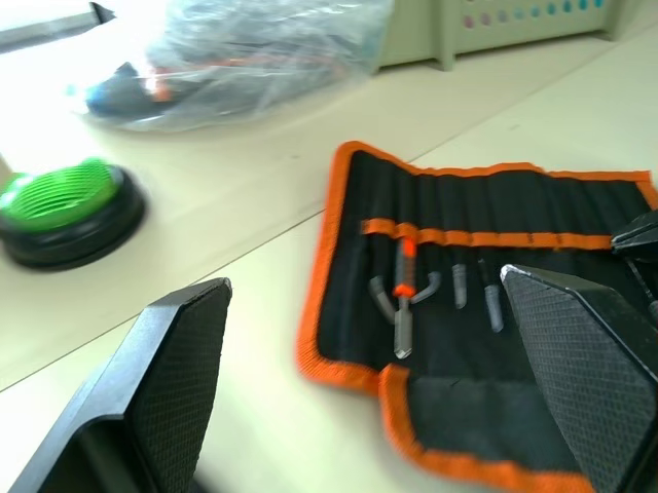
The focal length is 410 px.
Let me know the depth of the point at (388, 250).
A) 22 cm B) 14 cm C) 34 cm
A
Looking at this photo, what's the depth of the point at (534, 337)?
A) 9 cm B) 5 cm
A
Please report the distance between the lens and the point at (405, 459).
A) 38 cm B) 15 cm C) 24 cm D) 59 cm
B
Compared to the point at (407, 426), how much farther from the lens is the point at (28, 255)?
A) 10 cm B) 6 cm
B
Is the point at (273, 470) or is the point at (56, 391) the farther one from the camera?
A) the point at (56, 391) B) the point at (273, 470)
A
